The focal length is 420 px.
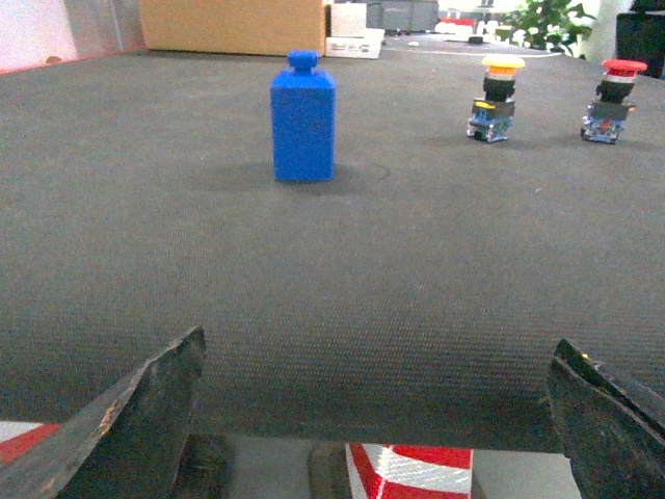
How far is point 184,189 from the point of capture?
317mm

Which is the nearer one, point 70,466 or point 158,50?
point 70,466

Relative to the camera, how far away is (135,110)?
52.6 centimetres

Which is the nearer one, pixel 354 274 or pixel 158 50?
pixel 354 274

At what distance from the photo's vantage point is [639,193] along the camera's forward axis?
0.34m

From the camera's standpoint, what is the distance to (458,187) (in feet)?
1.10

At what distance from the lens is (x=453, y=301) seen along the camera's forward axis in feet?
0.70

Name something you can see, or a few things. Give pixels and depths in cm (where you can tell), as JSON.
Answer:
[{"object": "cardboard box", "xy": [234, 26]}, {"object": "dark grey table mat", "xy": [343, 260], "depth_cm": 24.2}]

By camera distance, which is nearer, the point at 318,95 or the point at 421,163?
the point at 318,95

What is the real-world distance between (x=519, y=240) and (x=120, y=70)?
0.83 metres

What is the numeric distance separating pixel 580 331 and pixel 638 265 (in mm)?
83

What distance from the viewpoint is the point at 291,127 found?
12.23 inches

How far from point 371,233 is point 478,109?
0.24 meters

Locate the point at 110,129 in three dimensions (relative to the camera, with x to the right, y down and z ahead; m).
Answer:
(-0.248, -0.140, 0.448)

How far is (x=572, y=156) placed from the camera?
16.41 inches

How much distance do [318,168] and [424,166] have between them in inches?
4.02

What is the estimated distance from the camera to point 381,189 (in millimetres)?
327

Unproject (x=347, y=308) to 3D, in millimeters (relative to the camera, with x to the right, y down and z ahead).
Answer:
(3, 24, 209)
